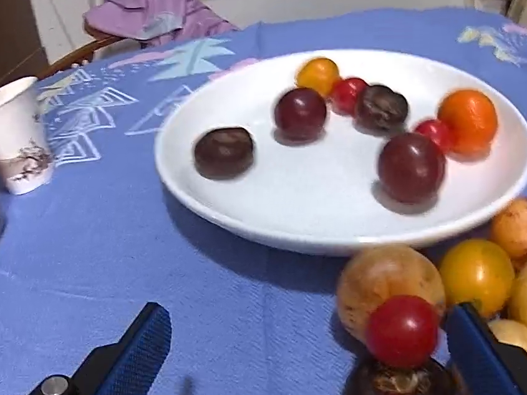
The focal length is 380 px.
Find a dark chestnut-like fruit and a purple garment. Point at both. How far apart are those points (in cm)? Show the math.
Dark chestnut-like fruit: at (225, 151), depth ≈ 23.8 cm
Purple garment: at (149, 15), depth ≈ 92.1 cm
Gap in the image plane ≈ 63.7 cm
Depth gap = 92.1 - 23.8 = 68.3 cm
Distance = sqrt(gap in the image plane^2 + depth gap^2) = sqrt(63.7^2 + 68.3^2) = 93.4 cm
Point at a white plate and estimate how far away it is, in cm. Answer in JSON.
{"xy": [308, 198], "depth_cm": 23.1}
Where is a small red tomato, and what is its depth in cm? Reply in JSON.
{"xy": [401, 328], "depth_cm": 12.5}
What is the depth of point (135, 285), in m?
0.193
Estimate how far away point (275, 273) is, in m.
0.197
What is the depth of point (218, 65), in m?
0.425
